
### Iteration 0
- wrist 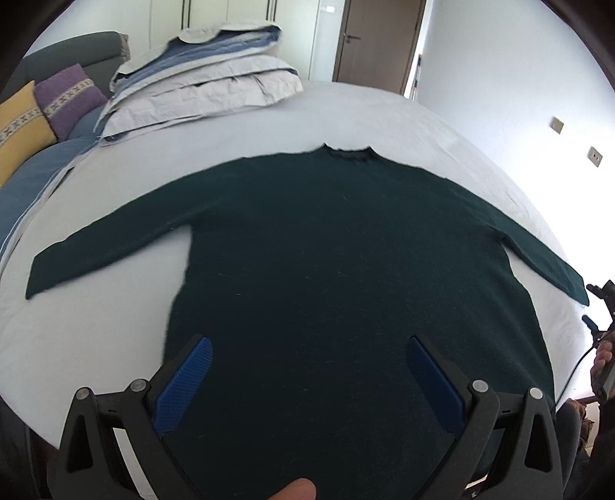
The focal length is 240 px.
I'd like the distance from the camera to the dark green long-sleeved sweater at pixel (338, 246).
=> About 28.0 centimetres
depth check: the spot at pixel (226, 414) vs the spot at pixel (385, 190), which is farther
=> The spot at pixel (385, 190)

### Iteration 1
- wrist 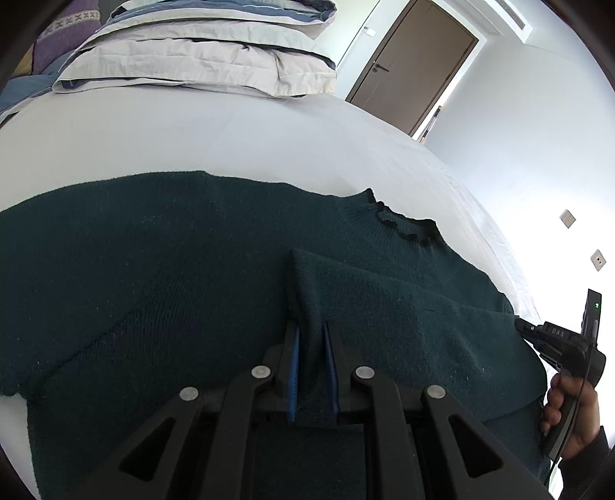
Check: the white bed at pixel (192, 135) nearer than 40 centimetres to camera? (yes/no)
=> Yes
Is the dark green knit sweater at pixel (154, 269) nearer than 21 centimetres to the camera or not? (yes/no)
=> Yes
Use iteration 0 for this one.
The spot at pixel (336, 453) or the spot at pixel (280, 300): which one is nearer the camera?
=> The spot at pixel (336, 453)

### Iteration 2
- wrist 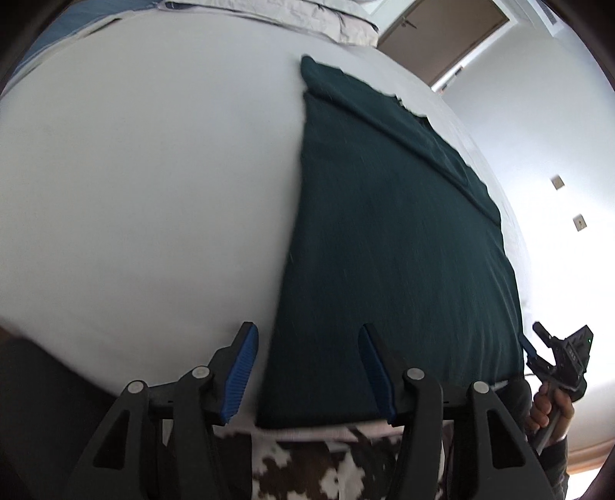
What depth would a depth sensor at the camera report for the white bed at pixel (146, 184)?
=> About 12.6 centimetres
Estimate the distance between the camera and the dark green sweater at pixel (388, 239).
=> About 19.2 centimetres
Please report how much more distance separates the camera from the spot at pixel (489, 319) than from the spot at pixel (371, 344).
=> About 13.9 centimetres
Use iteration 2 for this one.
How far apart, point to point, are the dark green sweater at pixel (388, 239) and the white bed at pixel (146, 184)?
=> About 19.2 centimetres
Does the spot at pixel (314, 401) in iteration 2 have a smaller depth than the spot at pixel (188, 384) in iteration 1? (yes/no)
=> No
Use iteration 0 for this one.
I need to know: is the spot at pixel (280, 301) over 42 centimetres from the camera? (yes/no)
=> No
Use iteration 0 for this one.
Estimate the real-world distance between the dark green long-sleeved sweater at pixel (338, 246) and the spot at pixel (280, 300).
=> About 9.9 centimetres
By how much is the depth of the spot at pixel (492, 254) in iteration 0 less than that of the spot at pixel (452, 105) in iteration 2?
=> 141.5 centimetres
